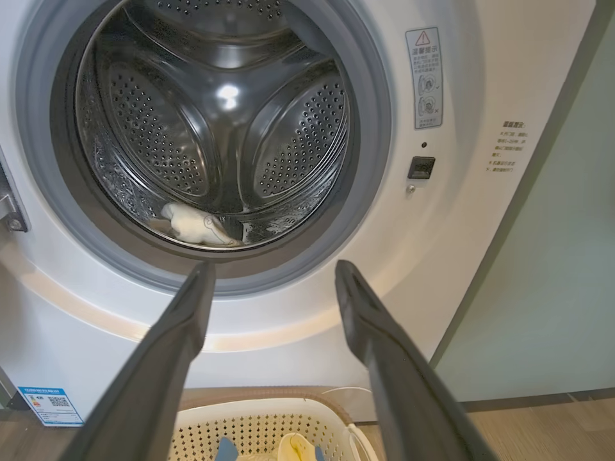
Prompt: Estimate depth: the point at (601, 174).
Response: 31.5 centimeters

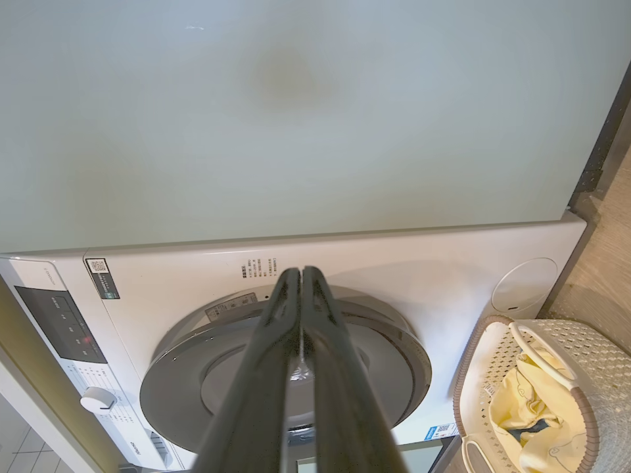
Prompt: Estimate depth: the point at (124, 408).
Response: 53.9 centimeters

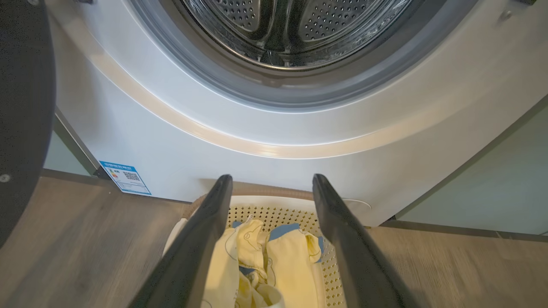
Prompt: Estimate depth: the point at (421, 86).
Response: 22.5 centimeters

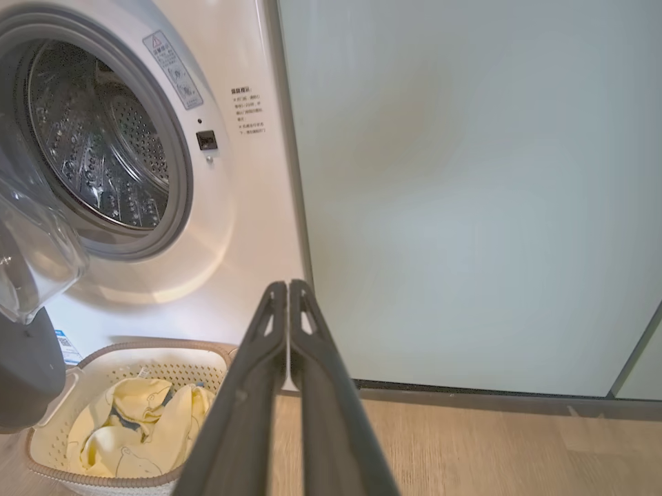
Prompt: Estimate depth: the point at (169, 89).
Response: 34.5 centimeters

